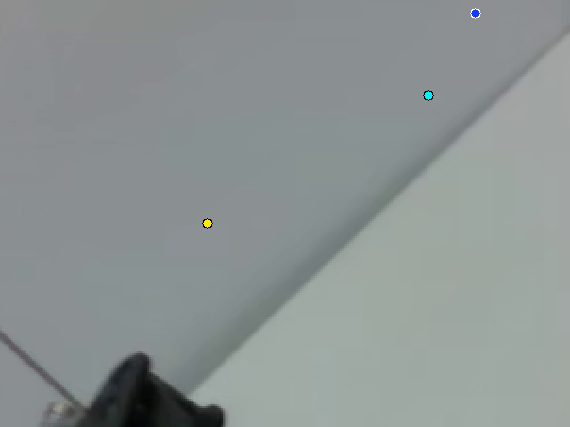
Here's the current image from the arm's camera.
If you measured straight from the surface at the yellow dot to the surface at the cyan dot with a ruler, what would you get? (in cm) 16.5
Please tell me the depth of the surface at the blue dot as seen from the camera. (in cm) 79.7
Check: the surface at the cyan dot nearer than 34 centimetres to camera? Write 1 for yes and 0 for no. 0
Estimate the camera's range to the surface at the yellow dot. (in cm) 76.4
